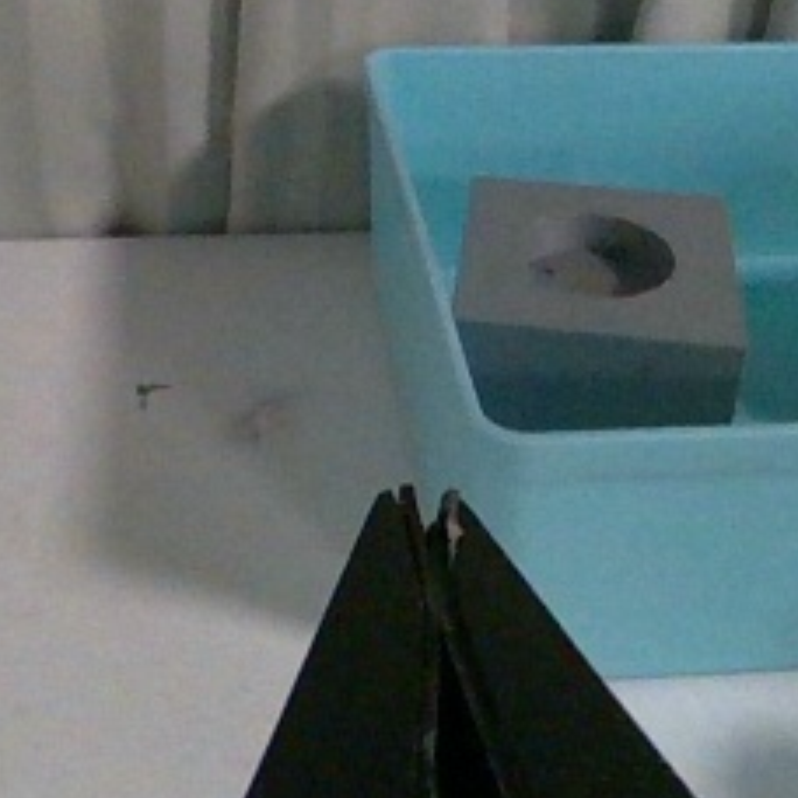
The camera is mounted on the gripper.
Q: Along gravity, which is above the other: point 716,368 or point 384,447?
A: point 716,368
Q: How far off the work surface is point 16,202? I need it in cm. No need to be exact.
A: 2
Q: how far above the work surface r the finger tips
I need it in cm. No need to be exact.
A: 26
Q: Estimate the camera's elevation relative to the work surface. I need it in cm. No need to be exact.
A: 34
